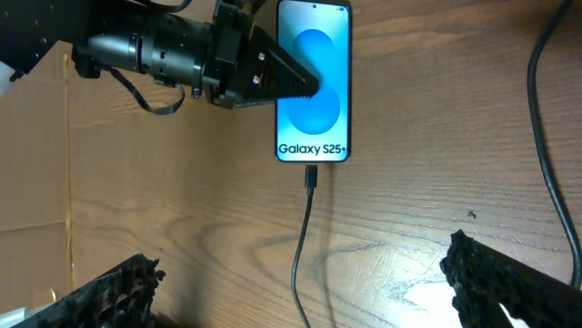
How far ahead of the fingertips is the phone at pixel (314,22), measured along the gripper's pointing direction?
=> 250 millimeters
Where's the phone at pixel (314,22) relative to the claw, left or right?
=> Right
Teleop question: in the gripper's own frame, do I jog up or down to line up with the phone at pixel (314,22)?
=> Up
